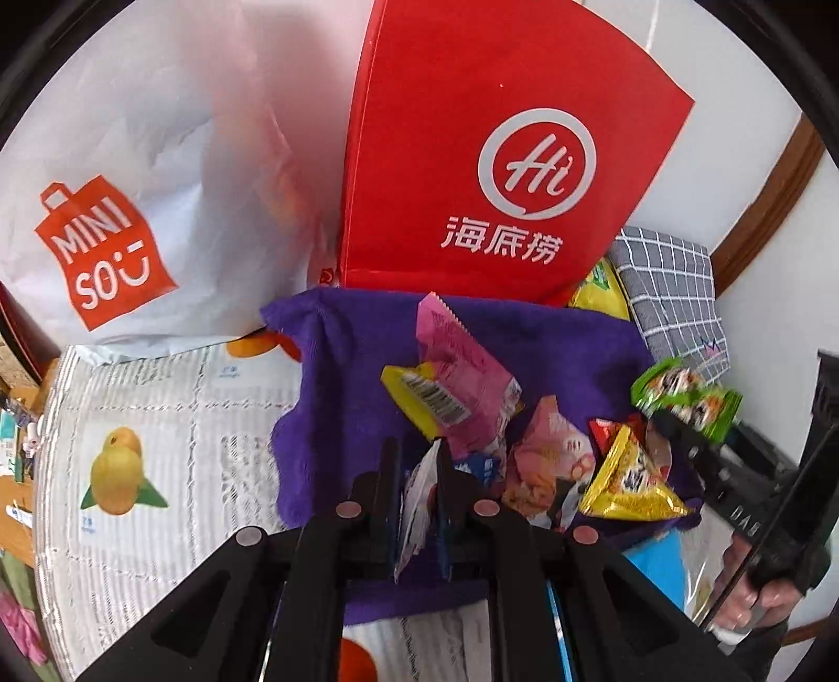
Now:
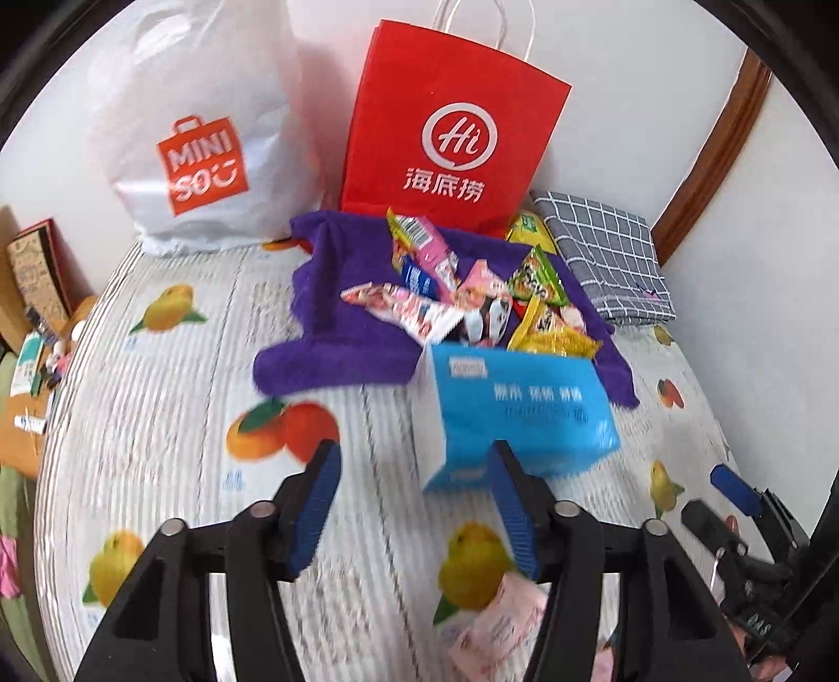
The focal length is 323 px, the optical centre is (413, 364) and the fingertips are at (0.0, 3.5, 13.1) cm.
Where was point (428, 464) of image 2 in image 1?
out of view
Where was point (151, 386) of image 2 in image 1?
[129, 599]
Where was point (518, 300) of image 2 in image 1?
[596, 420]
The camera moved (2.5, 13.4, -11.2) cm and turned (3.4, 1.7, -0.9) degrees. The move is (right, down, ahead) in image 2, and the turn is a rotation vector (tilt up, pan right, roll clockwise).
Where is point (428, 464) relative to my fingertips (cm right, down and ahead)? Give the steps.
Same point in image 1: out of view, so can't triangulate
Depth by eye ≈ 20.0 cm
Right of the camera ≈ 1.0 cm
Down from the camera ≈ 6.4 cm
From the fingertips = (right, down, depth) - fingertips = (1.0, 6.4, 20.0) - (0.0, 3.5, 13.1) = (1.0, 2.9, 6.9) cm
Would closing now pinch that exact spot? no
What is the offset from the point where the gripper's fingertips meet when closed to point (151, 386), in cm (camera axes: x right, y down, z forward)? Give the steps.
Same point in image 1: (129, 599)
Lens distortion: too large to triangulate
Depth by eye ≈ 19.7 cm
Right of the camera ≈ -21.1 cm
Down from the camera ≈ 1.8 cm
From the fingertips = (right, down, depth) - fingertips = (-21.1, 1.8, 19.7) - (0.0, 3.5, 13.1) = (-21.1, -1.7, 6.6) cm
Would closing now pinch that exact spot? no
